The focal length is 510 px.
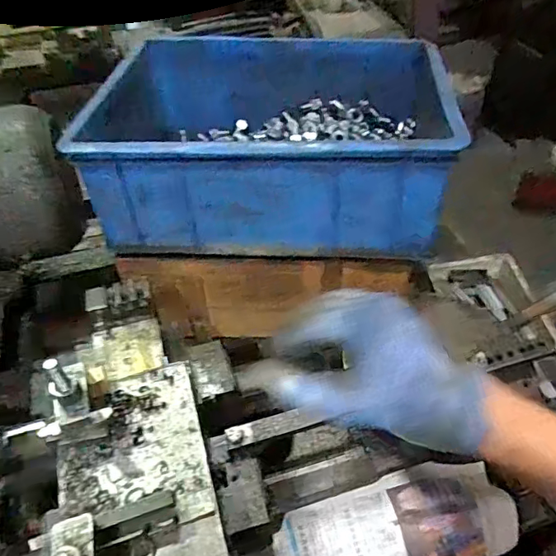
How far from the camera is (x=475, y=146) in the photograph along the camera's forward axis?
2.330 metres

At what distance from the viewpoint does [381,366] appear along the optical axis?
0.975 feet

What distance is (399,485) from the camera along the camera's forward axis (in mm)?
529

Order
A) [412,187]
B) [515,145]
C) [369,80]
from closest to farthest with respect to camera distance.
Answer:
1. [412,187]
2. [369,80]
3. [515,145]

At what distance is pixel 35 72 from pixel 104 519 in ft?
3.637

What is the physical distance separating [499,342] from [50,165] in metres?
0.543

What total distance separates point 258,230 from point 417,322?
27.9 centimetres

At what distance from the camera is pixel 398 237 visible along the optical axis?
0.548 metres

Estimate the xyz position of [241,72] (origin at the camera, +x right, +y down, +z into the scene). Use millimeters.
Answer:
(-52, -294, 727)

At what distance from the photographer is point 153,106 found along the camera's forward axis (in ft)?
2.421

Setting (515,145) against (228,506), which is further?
(515,145)

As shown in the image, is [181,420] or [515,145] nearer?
[181,420]

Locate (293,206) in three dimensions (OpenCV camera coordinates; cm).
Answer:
(1.6, -7.5, 53.9)

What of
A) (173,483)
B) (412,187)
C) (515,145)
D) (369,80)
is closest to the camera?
(173,483)

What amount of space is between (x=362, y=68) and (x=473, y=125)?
6.031ft

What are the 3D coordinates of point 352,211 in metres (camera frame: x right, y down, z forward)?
(0.078, -0.069, 0.534)

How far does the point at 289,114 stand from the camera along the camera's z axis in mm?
715

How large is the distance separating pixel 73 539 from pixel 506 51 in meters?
2.582

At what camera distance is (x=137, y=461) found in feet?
1.315

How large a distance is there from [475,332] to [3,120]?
1.916 feet

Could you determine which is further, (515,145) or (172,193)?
(515,145)

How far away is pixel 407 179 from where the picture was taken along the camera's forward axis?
49.7cm

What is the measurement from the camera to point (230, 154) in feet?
1.634
